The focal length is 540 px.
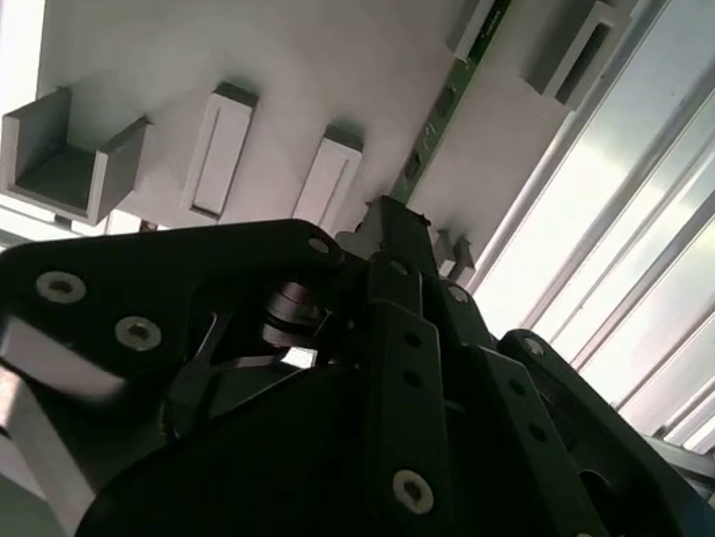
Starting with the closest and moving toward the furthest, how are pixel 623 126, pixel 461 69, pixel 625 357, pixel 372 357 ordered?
1. pixel 372 357
2. pixel 461 69
3. pixel 623 126
4. pixel 625 357

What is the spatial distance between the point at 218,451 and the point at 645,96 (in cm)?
22.7

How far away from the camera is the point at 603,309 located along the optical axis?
27.9cm

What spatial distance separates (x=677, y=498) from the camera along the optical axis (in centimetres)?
9.1

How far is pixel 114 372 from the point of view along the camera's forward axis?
0.221 ft

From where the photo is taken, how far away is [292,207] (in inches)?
9.59

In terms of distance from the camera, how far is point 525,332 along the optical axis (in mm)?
130

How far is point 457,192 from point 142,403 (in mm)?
190

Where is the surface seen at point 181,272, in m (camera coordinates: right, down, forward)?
(-0.029, 0.001, 0.089)

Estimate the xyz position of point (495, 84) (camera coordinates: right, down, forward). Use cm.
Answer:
(5.5, -7.4, 21.3)

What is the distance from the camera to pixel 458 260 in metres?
0.239

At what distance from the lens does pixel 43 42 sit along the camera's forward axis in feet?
0.693

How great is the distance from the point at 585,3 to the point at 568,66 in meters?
0.022

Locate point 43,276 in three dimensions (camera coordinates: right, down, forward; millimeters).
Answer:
(-44, 1, 75)

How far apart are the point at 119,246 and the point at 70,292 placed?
1.4cm

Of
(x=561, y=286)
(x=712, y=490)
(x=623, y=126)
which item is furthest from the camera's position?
(x=712, y=490)

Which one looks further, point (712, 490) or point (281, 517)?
point (712, 490)

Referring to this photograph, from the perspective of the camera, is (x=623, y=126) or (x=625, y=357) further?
(x=625, y=357)

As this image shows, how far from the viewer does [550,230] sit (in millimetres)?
255

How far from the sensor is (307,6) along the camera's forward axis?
200 mm

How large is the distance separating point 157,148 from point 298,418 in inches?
7.42

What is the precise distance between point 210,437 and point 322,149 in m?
0.166

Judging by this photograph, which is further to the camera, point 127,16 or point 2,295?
point 127,16
